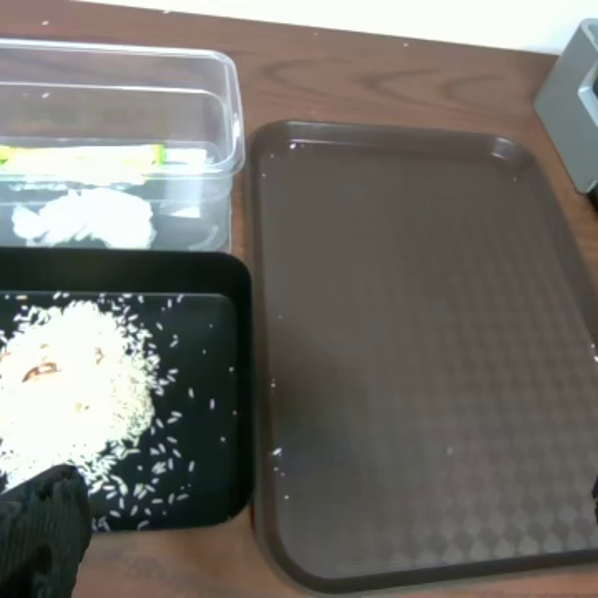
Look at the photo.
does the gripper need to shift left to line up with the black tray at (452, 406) nope
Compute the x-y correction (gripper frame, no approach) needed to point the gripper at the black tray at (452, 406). right 8.3 cm / down 17.1 cm
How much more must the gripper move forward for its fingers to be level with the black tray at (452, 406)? about 25.0 cm
